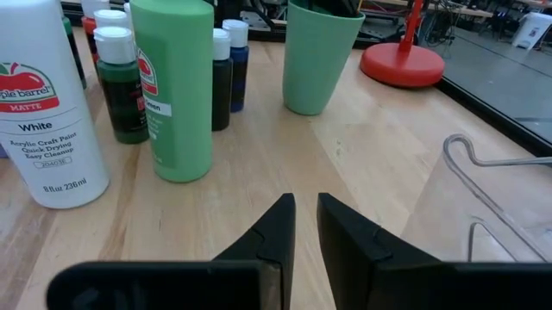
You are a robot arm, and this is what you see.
### Is it wrong to say the larger green bottle at (171,21) isn't to the right of the white bottle at (48,141)?
Yes

### With +z pointing forward from the camera, does the green cup have the greater z coordinate compared with the larger green bottle at (171,21)?
Yes

### In a mirror-image copy of this photo, is the larger green bottle at (171,21) to the left or right of the green cup?
Right

### A robot computes the horizontal offset from the white bottle at (48,141) to the green cup in image pixels, with x increasing rightward. Is that offset positive or negative?
Positive

### Sweeping a ruler's edge bottom-to-top across the picture, which object does it meet first, the green cup or the white bottle at (48,141)?
The white bottle

### Judging sizes from this photo as if everything were the same distance away, would you overestimate or underestimate the size of the green cup relative to the larger green bottle at (171,21)?
Underestimate

